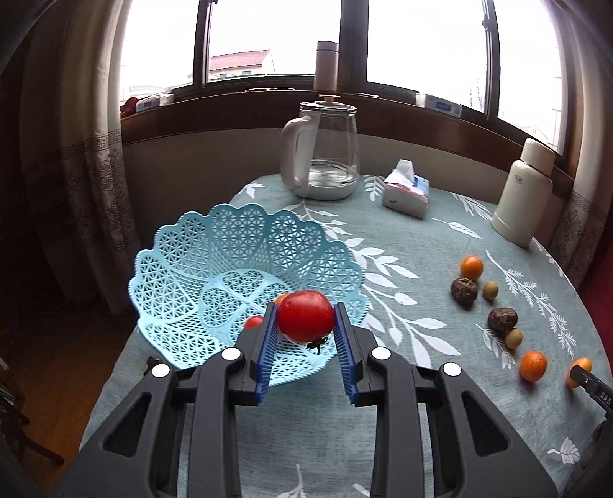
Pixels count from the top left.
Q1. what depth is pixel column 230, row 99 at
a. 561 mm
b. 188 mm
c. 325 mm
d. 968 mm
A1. a. 561 mm

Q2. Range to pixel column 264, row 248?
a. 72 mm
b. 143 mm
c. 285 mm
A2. c. 285 mm

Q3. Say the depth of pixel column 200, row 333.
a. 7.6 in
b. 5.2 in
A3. a. 7.6 in

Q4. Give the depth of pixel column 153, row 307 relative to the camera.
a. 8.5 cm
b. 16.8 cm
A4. b. 16.8 cm

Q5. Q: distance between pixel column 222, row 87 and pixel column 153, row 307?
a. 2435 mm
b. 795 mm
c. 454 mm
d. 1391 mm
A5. b. 795 mm

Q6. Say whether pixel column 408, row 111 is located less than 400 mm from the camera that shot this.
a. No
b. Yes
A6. a. No

